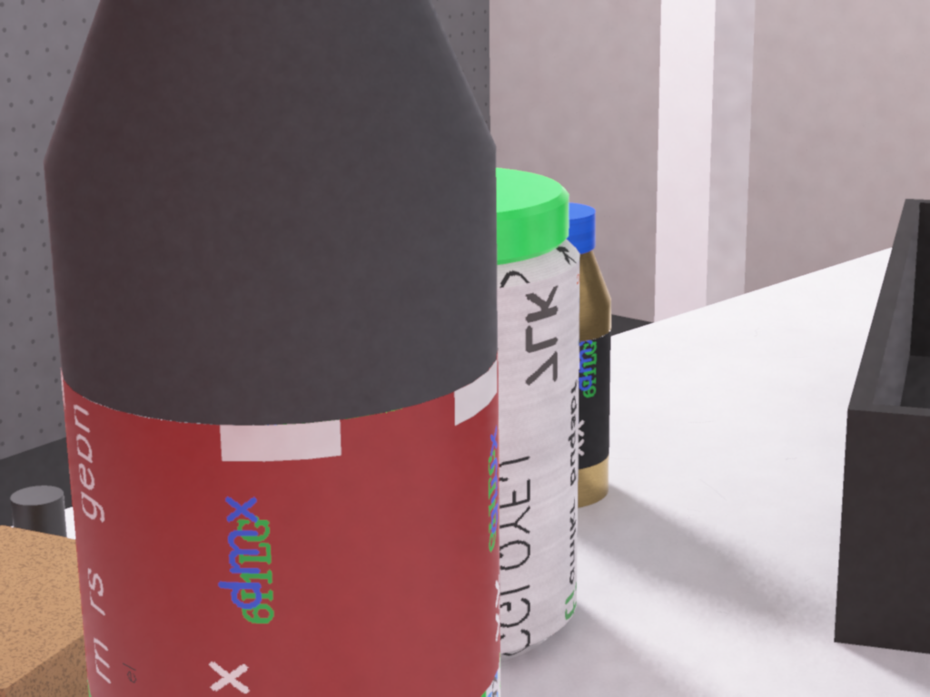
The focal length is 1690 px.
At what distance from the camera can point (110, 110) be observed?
0.851 ft

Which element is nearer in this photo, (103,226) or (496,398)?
(103,226)

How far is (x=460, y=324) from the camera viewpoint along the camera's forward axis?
0.899 ft

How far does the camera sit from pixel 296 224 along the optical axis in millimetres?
252

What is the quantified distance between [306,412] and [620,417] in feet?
1.501

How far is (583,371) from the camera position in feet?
1.972

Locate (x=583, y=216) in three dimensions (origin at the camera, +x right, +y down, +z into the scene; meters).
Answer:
(0.042, -0.047, 0.593)

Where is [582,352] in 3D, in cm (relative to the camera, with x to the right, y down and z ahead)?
(4.2, 0.1, 59.9)

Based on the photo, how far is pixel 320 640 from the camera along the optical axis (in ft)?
0.894

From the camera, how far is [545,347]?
47.7 cm

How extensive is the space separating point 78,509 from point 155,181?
6.6 cm

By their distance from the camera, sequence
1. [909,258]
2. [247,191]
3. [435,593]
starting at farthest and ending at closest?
[909,258] → [435,593] → [247,191]

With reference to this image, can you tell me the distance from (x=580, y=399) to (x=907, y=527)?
0.144 meters

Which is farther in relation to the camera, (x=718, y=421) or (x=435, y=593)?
(x=718, y=421)

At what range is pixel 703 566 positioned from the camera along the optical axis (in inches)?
22.28

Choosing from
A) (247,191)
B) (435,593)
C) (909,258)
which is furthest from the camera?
(909,258)

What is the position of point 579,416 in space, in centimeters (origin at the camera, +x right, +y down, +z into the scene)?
(4.1, 2.4, 60.5)

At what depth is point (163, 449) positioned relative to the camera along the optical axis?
0.265 m

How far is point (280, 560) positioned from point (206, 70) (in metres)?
0.077

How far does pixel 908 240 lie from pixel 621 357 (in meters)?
0.157

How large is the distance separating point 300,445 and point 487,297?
0.139ft

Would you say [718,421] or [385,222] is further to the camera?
[718,421]

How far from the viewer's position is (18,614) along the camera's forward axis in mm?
491
